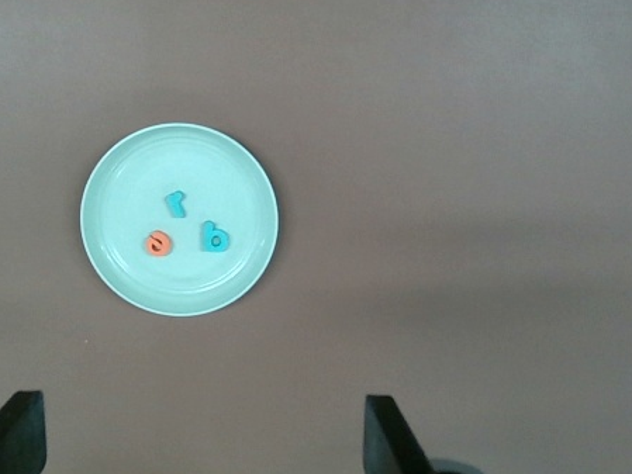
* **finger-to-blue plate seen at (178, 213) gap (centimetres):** 41.0
